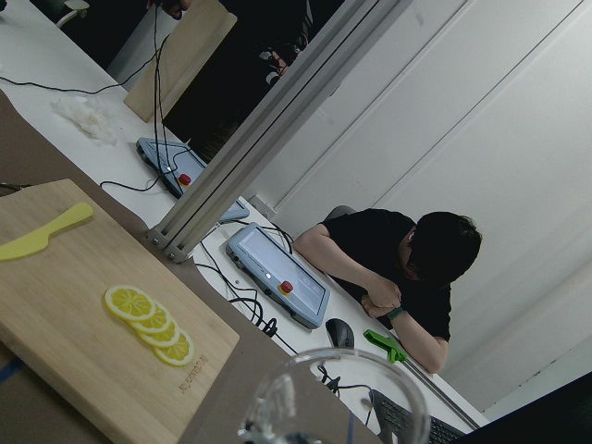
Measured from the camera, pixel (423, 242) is 118.6 cm away.
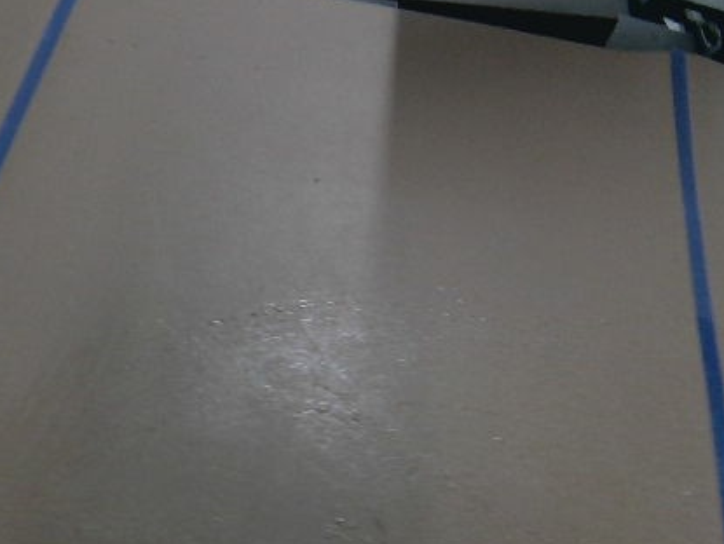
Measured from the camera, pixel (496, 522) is 37.2 cm away.
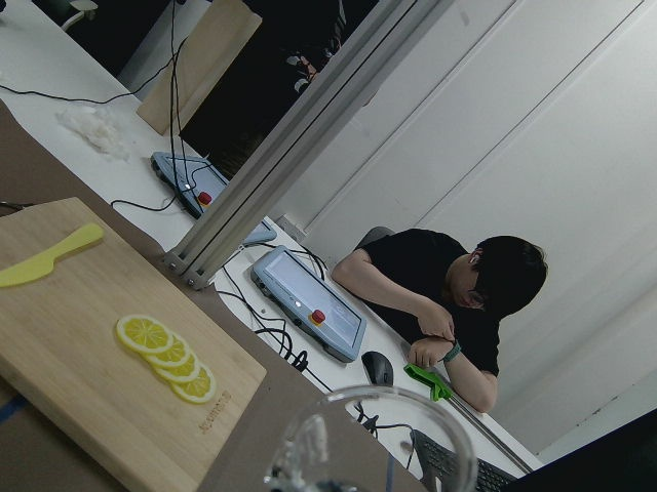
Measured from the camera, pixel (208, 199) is 104.1 cm away.
